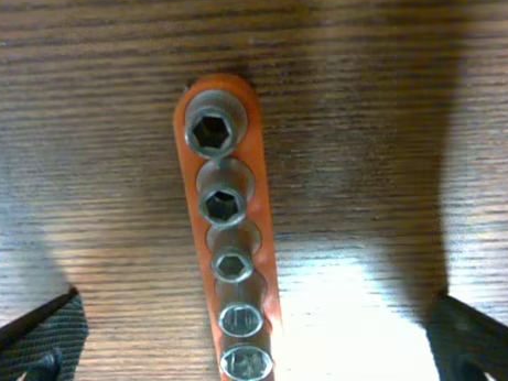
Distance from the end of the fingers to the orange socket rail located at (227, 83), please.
Approximately 60 millimeters.
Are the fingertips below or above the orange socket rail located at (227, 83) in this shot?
Below.
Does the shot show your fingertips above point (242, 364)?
Yes.
